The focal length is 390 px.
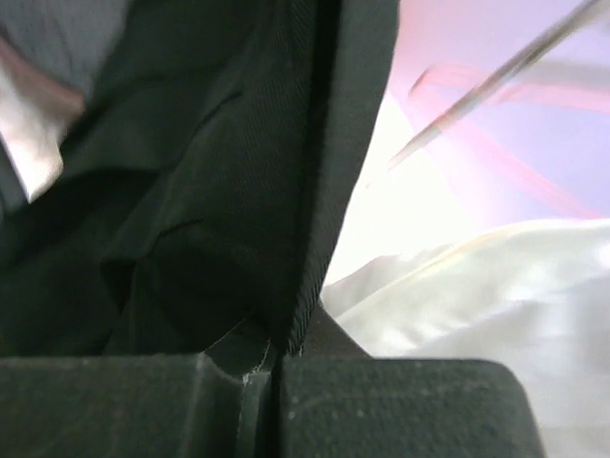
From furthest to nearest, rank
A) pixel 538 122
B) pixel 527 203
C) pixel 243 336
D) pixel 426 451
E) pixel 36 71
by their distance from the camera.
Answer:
1. pixel 527 203
2. pixel 538 122
3. pixel 36 71
4. pixel 243 336
5. pixel 426 451

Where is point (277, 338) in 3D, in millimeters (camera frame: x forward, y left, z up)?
(88, 6, -24)

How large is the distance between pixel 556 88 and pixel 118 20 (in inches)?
27.20

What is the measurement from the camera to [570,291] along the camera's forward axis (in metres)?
0.22

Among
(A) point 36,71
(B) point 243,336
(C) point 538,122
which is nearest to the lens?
(B) point 243,336

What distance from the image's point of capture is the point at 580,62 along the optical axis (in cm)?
61.7

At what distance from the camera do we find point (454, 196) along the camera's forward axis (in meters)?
0.86

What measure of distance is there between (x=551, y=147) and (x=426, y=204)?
0.24m

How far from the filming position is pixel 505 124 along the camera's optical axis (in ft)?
2.40

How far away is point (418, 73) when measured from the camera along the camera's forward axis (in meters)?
0.83

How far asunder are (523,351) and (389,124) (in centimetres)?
69.8

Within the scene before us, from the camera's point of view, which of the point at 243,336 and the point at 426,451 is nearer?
the point at 426,451

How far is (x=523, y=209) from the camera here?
754 millimetres

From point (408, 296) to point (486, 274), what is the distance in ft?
0.15

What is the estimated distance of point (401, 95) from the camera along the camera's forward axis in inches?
34.57

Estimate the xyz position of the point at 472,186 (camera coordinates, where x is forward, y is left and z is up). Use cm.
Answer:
(81.7, -35.0, 8.8)

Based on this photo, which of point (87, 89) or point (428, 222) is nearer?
point (87, 89)

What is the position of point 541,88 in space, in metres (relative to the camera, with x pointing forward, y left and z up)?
(0.668, -0.408, 0.242)

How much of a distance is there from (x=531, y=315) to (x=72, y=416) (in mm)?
247

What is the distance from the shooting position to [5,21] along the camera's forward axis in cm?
43.2

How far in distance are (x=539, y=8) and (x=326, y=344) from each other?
0.77 meters

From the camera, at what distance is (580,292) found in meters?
0.22
